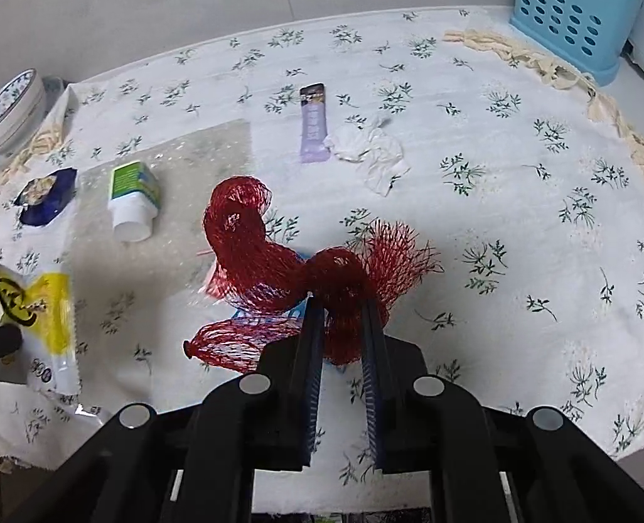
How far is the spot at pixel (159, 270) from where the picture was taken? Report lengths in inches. 12.9
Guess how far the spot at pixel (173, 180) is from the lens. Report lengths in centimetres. 36.8
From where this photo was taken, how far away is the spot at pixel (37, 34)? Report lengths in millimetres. 413
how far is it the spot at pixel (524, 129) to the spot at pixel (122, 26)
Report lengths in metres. 0.551
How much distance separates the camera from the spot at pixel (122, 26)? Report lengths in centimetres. 43.5
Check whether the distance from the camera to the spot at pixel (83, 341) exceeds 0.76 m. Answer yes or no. no
